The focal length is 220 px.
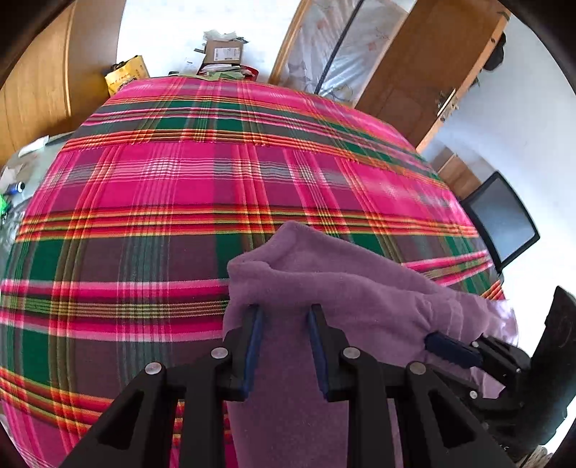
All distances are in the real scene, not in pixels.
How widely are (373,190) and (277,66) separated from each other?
1.194m

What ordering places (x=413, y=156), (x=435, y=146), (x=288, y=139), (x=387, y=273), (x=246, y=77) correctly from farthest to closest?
(x=435, y=146) → (x=246, y=77) → (x=413, y=156) → (x=288, y=139) → (x=387, y=273)

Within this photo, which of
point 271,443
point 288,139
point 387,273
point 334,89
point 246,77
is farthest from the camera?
point 334,89

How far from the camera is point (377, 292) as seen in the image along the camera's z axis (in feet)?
0.495

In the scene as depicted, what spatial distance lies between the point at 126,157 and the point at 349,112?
0.495m

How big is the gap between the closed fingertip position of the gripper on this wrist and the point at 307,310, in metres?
0.014

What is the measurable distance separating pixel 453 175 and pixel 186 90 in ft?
4.529

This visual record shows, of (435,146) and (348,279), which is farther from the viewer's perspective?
(435,146)

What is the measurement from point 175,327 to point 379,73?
197.6 cm

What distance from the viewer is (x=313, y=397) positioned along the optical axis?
114mm

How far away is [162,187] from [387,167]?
33.4cm

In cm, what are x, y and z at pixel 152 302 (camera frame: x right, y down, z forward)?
(-8.2, 2.9, 12.0)

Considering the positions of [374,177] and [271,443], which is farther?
[374,177]

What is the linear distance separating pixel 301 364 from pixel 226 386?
0.209 ft

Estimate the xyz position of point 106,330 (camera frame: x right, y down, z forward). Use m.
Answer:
(-0.108, 0.046, 0.099)

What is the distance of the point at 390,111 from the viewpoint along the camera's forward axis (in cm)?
107.7

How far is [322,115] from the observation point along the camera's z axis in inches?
14.50

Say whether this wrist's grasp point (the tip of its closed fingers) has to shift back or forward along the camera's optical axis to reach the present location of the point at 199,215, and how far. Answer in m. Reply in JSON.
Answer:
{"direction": "forward", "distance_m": 0.032}

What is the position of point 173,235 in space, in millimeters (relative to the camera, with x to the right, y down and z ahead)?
(-80, -14, 147)

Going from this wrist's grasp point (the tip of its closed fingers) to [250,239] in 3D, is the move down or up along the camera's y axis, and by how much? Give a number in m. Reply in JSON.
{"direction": "up", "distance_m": 0.047}

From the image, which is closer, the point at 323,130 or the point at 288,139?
the point at 288,139

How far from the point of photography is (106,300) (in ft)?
0.354

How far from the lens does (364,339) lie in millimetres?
137

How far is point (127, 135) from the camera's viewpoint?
186 millimetres

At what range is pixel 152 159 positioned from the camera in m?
0.179

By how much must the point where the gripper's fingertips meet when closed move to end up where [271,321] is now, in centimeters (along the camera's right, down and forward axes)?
(-0.7, 0.4, -0.3)

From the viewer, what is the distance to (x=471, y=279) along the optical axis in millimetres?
259
